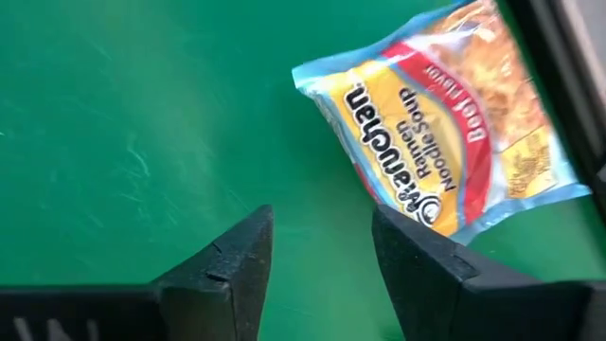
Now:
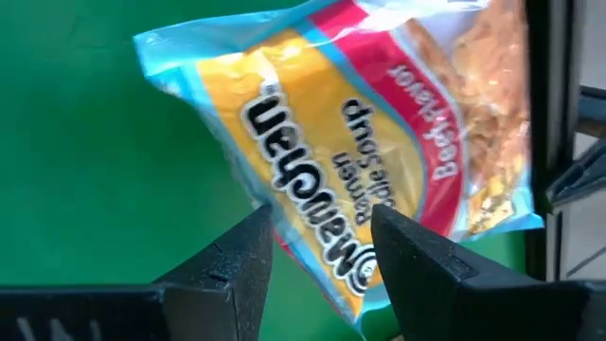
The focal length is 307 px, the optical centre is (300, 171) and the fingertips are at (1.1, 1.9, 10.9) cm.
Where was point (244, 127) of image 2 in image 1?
[345, 105]
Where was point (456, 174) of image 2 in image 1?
[484, 137]
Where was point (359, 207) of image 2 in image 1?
[418, 164]
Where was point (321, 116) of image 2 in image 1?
[387, 99]
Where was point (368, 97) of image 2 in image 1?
[413, 85]
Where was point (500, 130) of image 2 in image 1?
[510, 104]
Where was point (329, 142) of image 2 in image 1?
[394, 115]
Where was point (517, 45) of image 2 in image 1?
[509, 49]
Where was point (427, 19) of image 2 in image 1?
[442, 43]
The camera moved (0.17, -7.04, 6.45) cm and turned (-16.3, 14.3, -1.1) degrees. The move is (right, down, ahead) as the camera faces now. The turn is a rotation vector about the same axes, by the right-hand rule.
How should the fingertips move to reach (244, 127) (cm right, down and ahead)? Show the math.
In image 1: (345, 105)
Lens distortion: small
Corrected for the turn = (345, 105) rotated by (16.3, -14.3, 1.1) degrees = (270, 5)
Parallax in y = 5 - 127 = -122 px
Pixels from centre = 5 - 171 = -166 px
Depth = (focal length · move down - pixels from centre · move ahead) / parallax = (307 · (-7.04) - (-166) · 6.45) / (-122) = (-2161.28 - (-1070.7)) / (-122) = -1090.58 / (-122) = 8.9 cm
Right of the camera = (x - centre x) · depth / focal length = (244 - 300) · 8.9 / 307 = -1.6 cm
Down from the camera = (y - centre y) · depth / focal length = (127 - 171) · 8.9 / 307 = -1.3 cm
Offset = (right, down, depth) - fingertips = (-1.6, -1.3, 8.9) - (1.1, 1.9, 10.9) = (-2.7, -3.2, -2.0) cm
Between the fingers? no
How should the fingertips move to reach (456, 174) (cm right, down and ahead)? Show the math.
In image 1: (484, 137)
Lens distortion: small
Corrected for the turn = (484, 137) rotated by (16.3, -14.3, 1.1) degrees = (401, 55)
Parallax in y = 55 - 174 = -119 px
Pixels from centre = 55 - 171 = -116 px
Depth = (focal length · move down - pixels from centre · move ahead) / parallax = (307 · (-7.04) - (-116) · 6.45) / (-119) = (-2161.28 - (-748.2)) / (-119) = -1413.08 / (-119) = 11.9 cm
Right of the camera = (x - centre x) · depth / focal length = (456 - 300) · 11.9 / 307 = 6.0 cm
Down from the camera = (y - centre y) · depth / focal length = (174 - 171) · 11.9 / 307 = 0.1 cm
Offset = (right, down, depth) - fingertips = (6.0, 0.1, 11.9) - (1.1, 1.9, 10.9) = (4.9, -1.8, 1.0) cm
Between the fingers? maybe
